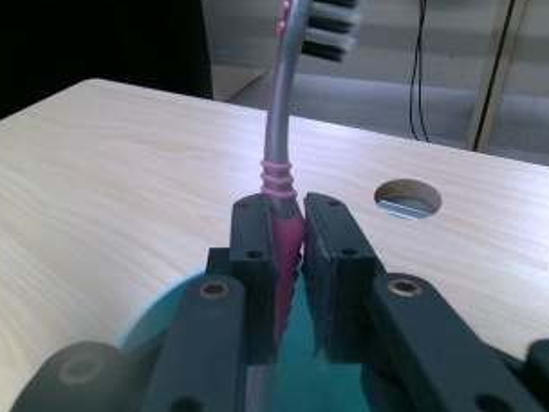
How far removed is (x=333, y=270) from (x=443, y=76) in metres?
1.478

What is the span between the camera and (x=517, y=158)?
1.412 meters

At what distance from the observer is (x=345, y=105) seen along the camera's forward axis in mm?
1905

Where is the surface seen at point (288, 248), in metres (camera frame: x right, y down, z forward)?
(0.003, 0.010, 0.098)

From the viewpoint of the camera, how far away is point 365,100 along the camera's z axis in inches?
74.85

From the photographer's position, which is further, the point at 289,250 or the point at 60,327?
the point at 60,327

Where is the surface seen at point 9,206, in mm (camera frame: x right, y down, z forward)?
(-259, 1, 365)

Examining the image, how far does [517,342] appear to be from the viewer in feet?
0.719

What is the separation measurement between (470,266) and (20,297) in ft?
1.025

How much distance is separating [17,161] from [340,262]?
480mm

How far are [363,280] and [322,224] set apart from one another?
0.018m

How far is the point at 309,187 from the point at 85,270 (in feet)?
0.630

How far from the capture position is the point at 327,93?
204.7 centimetres

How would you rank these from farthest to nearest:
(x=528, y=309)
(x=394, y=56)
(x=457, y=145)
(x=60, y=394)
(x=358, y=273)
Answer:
(x=457, y=145), (x=394, y=56), (x=528, y=309), (x=358, y=273), (x=60, y=394)

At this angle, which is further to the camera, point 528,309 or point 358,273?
point 528,309

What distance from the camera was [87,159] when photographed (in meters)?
0.419

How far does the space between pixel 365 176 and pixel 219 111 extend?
0.218 meters

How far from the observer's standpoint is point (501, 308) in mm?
236

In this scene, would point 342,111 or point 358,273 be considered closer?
point 358,273

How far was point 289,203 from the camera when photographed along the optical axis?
98 mm

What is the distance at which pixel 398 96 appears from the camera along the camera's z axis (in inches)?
71.68

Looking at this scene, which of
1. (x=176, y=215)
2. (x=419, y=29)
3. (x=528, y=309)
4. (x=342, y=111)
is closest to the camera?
(x=528, y=309)

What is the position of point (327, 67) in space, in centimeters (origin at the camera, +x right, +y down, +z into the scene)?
(20.7, -54.2, 155.0)
